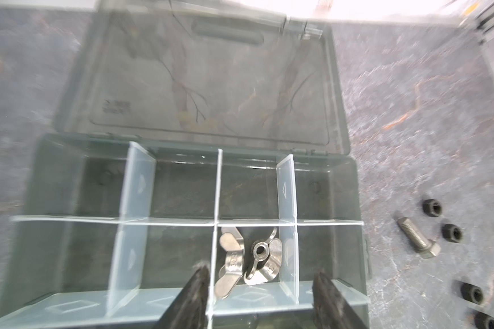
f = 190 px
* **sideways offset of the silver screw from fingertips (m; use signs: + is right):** +0.21
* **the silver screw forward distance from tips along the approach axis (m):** 0.11
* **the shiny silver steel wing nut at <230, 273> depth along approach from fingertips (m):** 0.05
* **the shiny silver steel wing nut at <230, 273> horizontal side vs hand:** left
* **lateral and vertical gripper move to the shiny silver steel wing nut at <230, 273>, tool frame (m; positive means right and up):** (-0.03, -0.07)
